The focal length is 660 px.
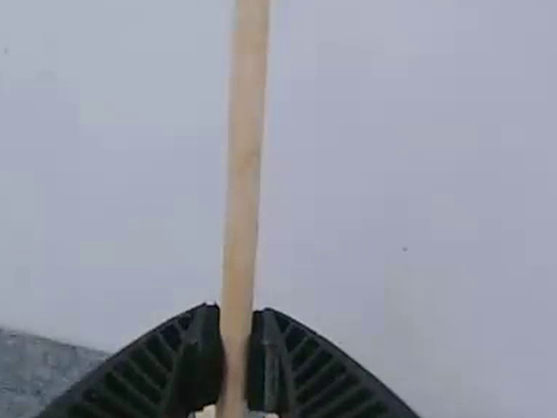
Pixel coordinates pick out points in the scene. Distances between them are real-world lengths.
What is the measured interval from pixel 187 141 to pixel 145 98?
0.034 metres

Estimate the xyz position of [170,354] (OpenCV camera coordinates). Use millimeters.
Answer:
(-18, 24, 110)

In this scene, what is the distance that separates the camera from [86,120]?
390 mm

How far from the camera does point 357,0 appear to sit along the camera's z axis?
349 mm

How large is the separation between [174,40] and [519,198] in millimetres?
222

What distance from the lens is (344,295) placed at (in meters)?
0.434

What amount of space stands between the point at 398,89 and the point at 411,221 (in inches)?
3.32

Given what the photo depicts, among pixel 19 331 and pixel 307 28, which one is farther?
pixel 19 331

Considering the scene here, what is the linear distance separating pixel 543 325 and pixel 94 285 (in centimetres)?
29.7

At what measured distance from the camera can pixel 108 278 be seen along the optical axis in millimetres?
439

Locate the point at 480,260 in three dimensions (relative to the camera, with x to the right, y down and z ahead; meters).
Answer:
(0.127, 0.033, 0.415)

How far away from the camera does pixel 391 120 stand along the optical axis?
0.377 m

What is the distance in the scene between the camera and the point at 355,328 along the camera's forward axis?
1.460ft

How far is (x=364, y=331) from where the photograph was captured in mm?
445

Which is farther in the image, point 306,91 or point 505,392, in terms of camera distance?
point 505,392

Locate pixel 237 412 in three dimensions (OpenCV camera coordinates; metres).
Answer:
(-0.008, 0.039, 0.129)

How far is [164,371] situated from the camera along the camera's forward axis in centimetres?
10.6

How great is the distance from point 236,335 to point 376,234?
0.961ft

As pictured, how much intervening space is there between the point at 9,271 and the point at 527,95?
342mm

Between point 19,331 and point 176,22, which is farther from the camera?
point 19,331

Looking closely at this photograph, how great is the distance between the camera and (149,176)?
0.403 metres
